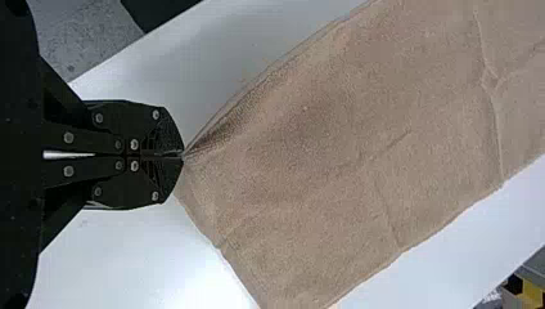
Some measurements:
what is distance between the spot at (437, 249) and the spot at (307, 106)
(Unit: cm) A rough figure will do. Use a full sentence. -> Between the spot at (437, 249) and the spot at (307, 106), the distance is 31 centimetres.
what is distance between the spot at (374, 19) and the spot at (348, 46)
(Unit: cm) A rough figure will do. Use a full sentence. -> Between the spot at (374, 19) and the spot at (348, 46), the distance is 4 centimetres.
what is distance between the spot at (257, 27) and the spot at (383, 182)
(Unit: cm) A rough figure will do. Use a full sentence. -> Between the spot at (257, 27) and the spot at (383, 182), the distance is 23 centimetres.
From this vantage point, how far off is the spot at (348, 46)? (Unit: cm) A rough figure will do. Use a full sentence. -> From the look of it, the spot at (348, 46) is 30 centimetres from the camera.
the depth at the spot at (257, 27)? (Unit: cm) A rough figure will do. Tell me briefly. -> The depth of the spot at (257, 27) is 27 centimetres.
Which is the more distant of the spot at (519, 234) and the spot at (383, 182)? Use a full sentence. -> Of the spot at (519, 234) and the spot at (383, 182), the more remote from the camera is the spot at (519, 234).
